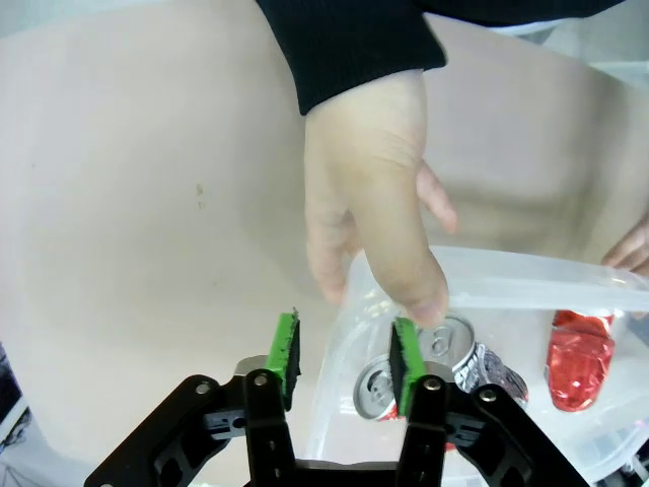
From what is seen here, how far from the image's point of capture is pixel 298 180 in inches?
12.47

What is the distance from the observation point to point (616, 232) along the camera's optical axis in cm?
35.6

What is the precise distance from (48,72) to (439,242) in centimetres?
43.0

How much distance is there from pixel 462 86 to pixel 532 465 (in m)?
0.31

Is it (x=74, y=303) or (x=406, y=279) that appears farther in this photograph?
(x=74, y=303)

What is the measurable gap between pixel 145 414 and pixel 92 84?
383mm

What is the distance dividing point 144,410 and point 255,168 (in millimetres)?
328

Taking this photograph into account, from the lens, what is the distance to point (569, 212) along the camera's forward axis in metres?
0.34

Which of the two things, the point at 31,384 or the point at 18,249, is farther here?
the point at 31,384

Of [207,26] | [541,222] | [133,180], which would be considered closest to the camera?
[207,26]

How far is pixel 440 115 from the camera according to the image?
11.96 inches

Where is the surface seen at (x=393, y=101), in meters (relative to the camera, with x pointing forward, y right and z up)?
(0.158, 0.032, 0.067)

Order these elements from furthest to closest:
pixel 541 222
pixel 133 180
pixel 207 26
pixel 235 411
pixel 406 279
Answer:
1. pixel 541 222
2. pixel 133 180
3. pixel 207 26
4. pixel 406 279
5. pixel 235 411

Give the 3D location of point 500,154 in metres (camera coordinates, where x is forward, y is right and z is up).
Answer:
(0.318, 0.169, 0.091)

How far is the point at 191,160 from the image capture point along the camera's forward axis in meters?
0.30

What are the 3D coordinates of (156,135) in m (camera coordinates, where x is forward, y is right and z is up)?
(0.294, -0.149, 0.101)

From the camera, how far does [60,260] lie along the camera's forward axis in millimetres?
324

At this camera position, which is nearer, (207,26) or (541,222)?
(207,26)

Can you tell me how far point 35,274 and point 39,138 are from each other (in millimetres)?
153

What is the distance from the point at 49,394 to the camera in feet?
1.25

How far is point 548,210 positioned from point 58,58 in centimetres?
52.7

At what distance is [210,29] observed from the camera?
26.7 cm

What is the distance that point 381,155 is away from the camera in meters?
0.16
